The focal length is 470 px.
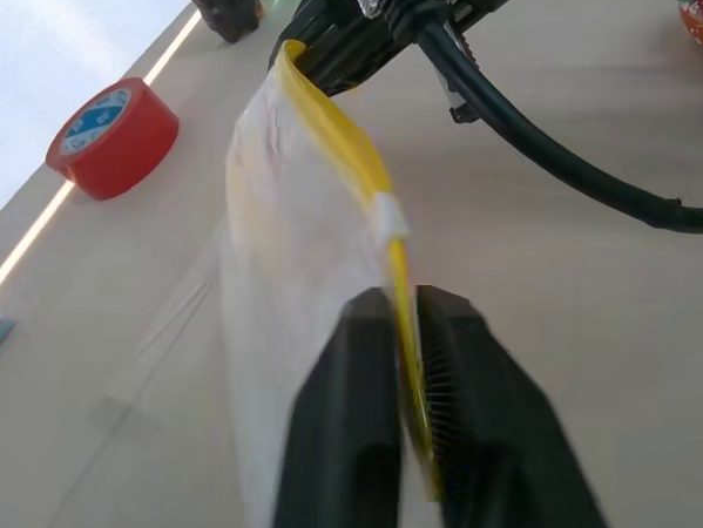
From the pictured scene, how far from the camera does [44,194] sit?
1.583 feet

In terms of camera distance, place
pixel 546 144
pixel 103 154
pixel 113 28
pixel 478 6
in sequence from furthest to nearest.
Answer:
pixel 113 28, pixel 103 154, pixel 478 6, pixel 546 144

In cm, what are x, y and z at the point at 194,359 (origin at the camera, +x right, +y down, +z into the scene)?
(-8.0, 4.9, 23.7)

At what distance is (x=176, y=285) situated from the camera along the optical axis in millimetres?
283

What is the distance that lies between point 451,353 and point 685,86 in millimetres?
194

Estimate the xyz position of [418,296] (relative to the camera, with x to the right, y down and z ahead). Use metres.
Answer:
(0.012, 0.006, 0.086)

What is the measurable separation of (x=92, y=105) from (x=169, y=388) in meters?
0.338

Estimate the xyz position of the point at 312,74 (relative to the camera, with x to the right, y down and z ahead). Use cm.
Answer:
(-1.4, -6.9, 16.7)

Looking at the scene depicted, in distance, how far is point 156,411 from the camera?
22.9cm

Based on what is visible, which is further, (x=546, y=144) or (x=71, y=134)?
(x=71, y=134)

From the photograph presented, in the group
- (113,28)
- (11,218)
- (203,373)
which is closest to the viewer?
(203,373)

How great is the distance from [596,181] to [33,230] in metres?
0.491

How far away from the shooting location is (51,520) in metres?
0.222

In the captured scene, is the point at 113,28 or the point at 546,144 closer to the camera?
the point at 546,144

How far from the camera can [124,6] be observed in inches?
27.45

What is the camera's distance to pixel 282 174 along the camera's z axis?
158mm

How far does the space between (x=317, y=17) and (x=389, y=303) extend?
11.9 cm

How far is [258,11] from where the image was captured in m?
0.473

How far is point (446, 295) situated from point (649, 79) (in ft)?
0.604

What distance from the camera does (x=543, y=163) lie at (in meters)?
0.114

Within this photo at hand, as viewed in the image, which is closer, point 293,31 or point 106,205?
point 293,31

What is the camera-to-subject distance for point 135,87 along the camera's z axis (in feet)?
1.340

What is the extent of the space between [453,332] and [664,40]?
0.220 meters
